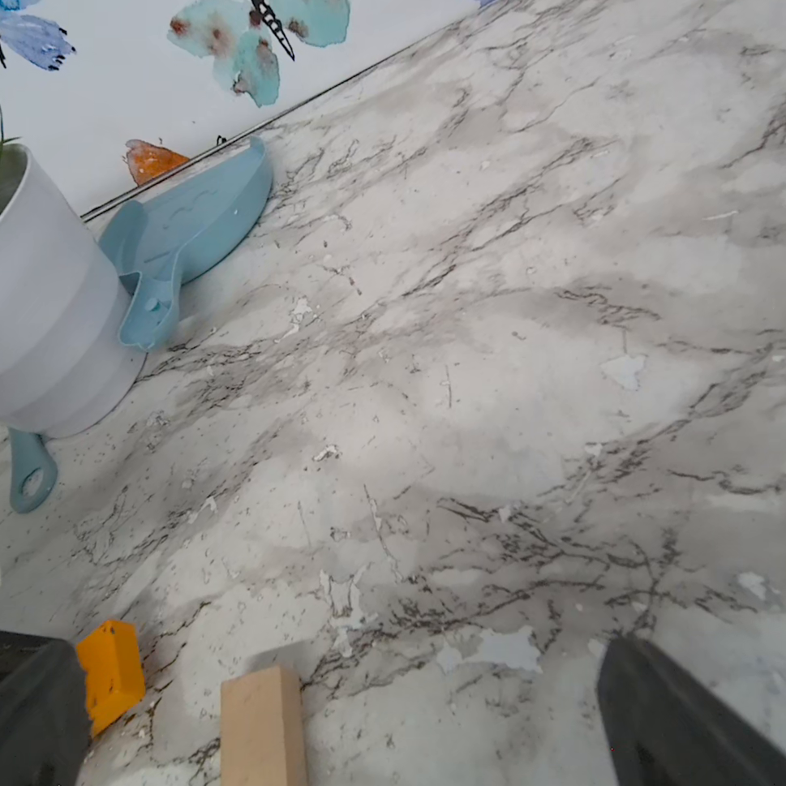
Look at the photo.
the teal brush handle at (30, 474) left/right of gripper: left
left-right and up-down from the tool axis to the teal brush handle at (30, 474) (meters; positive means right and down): (-0.181, 0.110)
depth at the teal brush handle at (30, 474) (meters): 0.323
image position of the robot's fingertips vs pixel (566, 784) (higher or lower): higher
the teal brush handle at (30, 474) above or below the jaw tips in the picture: above
